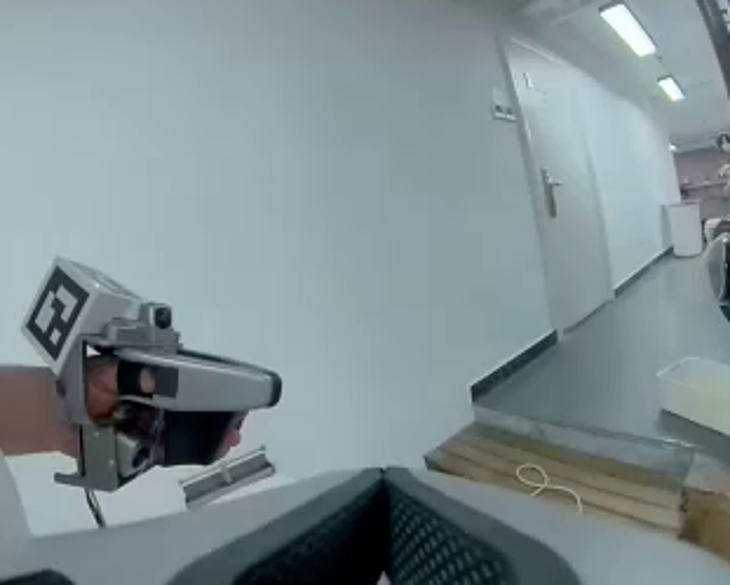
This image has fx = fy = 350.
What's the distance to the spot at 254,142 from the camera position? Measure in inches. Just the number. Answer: 45
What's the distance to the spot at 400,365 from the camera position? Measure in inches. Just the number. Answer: 56
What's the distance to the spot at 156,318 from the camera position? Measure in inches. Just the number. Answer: 10
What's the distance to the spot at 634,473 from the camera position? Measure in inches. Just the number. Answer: 38
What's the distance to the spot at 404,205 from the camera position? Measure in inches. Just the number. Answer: 58
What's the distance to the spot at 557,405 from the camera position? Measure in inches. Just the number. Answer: 56
